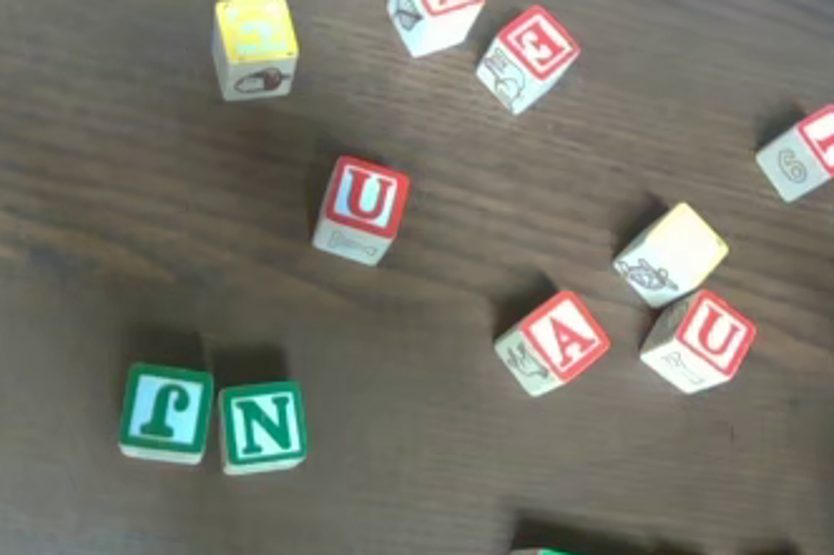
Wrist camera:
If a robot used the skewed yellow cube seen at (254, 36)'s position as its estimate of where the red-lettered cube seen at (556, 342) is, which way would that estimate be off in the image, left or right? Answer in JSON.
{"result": "left"}
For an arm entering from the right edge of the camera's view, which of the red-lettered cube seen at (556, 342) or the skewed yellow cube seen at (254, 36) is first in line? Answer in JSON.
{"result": "the red-lettered cube"}
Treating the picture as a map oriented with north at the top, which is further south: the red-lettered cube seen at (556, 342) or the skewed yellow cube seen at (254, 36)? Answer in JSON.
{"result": "the red-lettered cube"}
